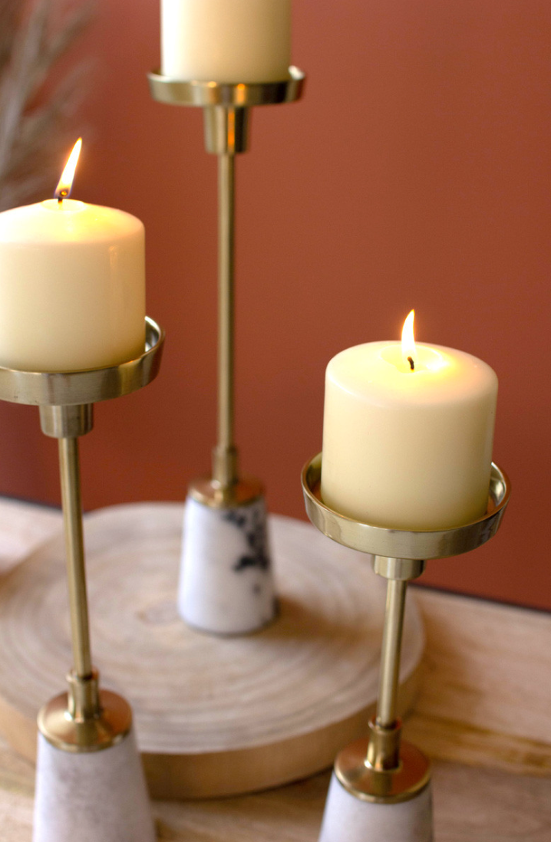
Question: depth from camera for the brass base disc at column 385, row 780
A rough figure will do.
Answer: 607 mm.

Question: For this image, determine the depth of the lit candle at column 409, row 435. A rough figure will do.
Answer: Depth: 520 mm.

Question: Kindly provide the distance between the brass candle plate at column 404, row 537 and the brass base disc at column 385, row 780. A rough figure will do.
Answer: About 141 mm apart.

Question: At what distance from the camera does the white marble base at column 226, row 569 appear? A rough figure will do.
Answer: It's roughly 815 mm from the lens.

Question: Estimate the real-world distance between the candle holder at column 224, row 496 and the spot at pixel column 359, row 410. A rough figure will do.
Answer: Roughly 297 mm.

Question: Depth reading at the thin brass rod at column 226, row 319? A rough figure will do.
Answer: I'd estimate 770 mm.

